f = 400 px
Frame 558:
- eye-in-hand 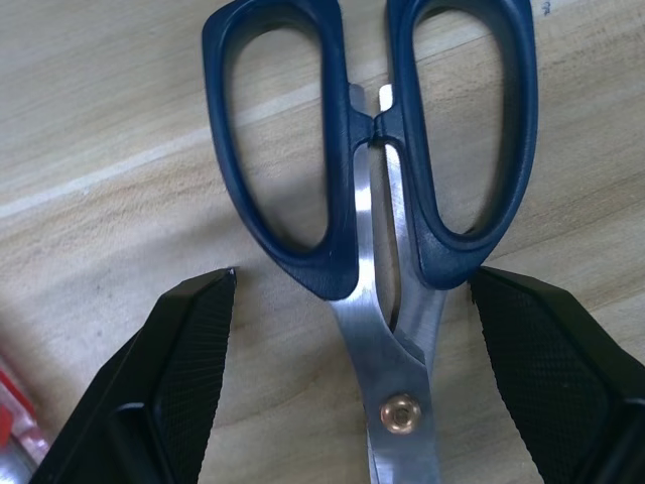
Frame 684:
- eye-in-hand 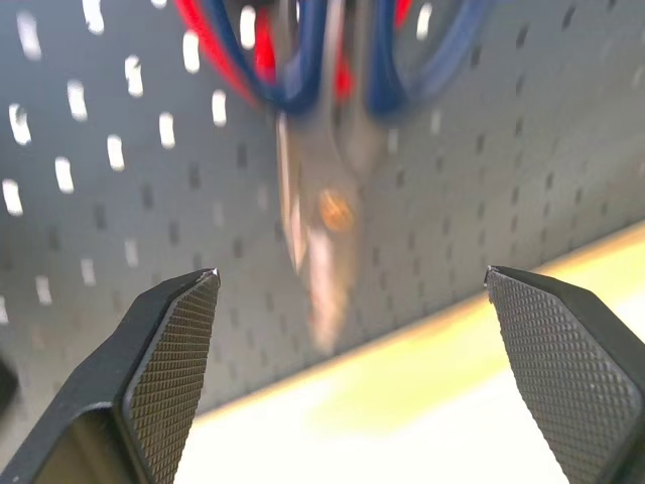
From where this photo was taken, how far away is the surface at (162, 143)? 5.9 inches.
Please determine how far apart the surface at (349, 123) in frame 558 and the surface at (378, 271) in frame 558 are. 1.5 inches.
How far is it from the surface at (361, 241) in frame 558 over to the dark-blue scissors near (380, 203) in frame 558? 0.5 inches.
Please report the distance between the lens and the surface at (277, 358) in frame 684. 9.6 inches.
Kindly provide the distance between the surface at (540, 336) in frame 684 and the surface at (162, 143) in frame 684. 5.5 inches.
